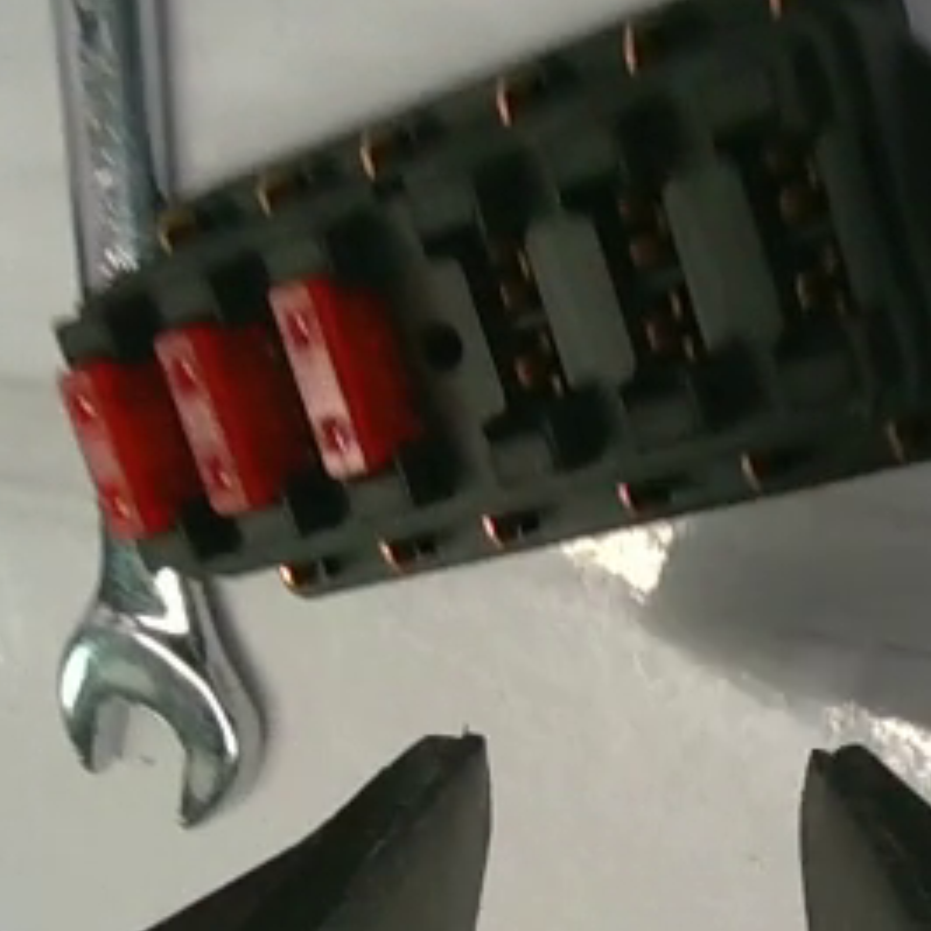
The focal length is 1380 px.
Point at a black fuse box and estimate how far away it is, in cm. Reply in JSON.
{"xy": [684, 264], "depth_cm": 12.8}
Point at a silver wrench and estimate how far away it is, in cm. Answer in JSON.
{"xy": [148, 645], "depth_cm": 20.6}
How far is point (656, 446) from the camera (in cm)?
13.6
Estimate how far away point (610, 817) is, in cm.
18.6
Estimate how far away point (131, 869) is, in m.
0.23
